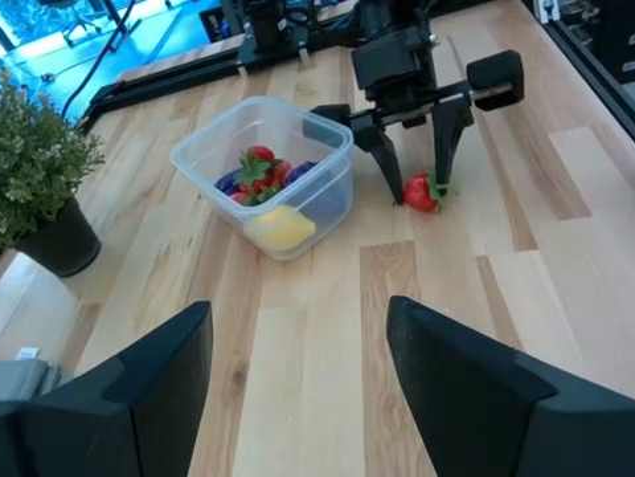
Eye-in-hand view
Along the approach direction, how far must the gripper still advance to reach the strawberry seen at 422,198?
Around 269 millimetres.
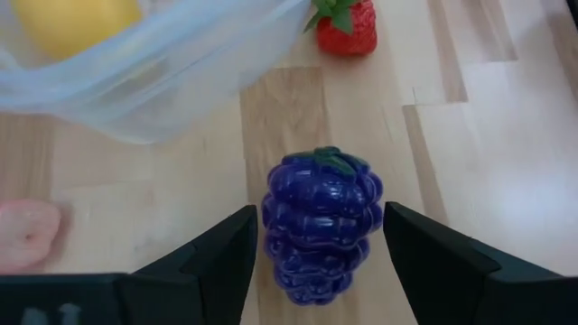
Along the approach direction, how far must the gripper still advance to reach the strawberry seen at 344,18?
Around 63 millimetres.
